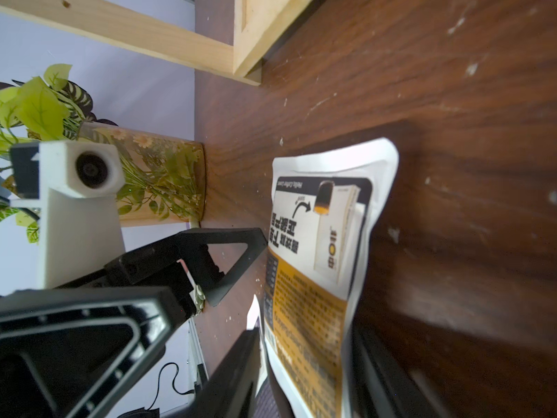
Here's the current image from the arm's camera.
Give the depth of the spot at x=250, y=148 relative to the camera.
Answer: around 22.0cm
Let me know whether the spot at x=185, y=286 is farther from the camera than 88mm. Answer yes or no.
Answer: yes
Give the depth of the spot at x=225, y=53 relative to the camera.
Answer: around 18.2cm
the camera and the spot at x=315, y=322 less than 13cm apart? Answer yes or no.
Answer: yes
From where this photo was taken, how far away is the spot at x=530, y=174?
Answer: around 5.0cm
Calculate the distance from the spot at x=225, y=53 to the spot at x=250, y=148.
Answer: around 7.1cm
